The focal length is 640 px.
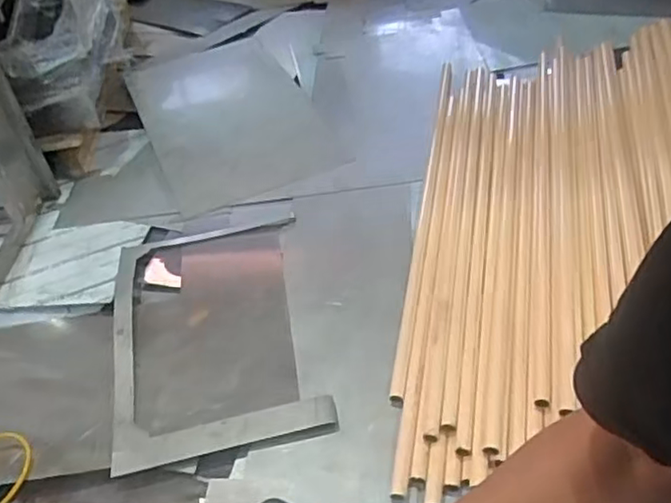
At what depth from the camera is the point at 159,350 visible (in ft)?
4.197

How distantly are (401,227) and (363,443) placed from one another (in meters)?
0.530

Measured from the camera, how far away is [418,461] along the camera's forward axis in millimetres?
1045

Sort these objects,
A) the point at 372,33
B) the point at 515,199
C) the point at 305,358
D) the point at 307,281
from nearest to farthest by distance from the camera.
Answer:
the point at 305,358, the point at 307,281, the point at 515,199, the point at 372,33

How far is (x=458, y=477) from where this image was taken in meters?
1.025

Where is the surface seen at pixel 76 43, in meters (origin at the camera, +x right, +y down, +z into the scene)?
(-0.676, -0.543, 1.679)

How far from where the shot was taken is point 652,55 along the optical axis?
5.540 feet

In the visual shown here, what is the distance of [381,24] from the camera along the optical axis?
7.564 feet

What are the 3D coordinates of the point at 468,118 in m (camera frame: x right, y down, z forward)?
(0.368, -0.368, 1.770)

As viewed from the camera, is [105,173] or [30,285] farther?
[105,173]

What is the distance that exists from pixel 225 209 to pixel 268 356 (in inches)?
18.33

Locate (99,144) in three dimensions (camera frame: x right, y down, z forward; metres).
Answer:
(-0.661, -0.300, 1.800)

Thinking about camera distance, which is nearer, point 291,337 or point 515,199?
point 291,337

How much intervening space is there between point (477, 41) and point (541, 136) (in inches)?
29.40

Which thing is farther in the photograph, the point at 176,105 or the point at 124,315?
the point at 176,105

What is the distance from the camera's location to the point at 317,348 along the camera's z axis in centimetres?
126.9

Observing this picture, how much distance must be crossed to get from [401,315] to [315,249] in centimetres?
26.6

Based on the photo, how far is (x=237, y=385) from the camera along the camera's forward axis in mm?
1206

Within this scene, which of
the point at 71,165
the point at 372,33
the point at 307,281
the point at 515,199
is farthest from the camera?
the point at 372,33

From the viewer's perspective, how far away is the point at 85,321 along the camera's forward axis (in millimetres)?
1367

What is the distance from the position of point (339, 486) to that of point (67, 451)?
48.7 centimetres

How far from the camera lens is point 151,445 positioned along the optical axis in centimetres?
113.7

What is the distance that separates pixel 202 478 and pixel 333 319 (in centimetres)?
40.1
